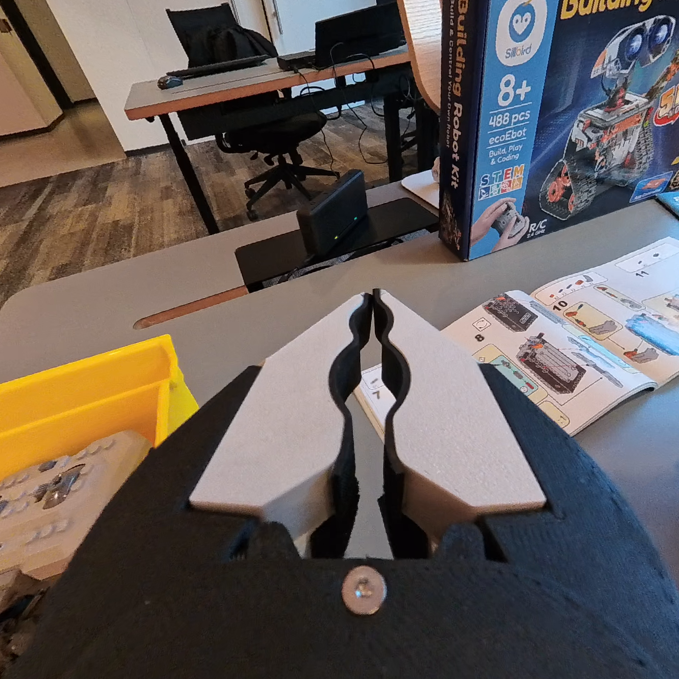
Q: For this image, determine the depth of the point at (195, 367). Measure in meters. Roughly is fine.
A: 0.34 meters
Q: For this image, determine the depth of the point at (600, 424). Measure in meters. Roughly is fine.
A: 0.23 meters
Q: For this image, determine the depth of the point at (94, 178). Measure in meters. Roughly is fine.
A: 3.60 meters
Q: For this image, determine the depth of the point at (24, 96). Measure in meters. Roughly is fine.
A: 4.60 meters
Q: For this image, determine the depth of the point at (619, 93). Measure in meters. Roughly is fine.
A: 0.31 meters
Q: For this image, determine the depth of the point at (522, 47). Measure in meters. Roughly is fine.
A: 0.26 meters
